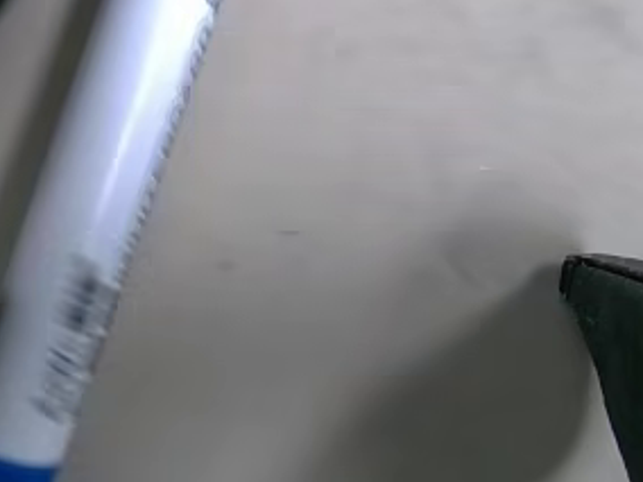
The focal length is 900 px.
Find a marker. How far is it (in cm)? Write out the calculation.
Pixel: (139, 157)
Endpoints: (40, 169), (147, 207)
Size in the image = sqrt((147 - 40)^2 + (207 - 169)^2) = 114 px
Physical size ≈ 1.4 cm
Depth = focal length * physical size / size in the image = 900 * 1.4 / 114 = 11.1 cm
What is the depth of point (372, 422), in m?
0.105
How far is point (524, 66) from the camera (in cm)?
10.6
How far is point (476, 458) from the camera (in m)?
0.104
